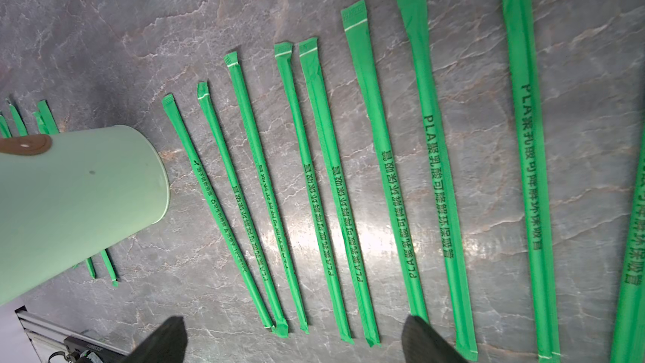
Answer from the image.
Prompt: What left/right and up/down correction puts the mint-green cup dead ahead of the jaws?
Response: left 174 mm / up 0 mm

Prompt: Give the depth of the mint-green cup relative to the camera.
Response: 164 mm

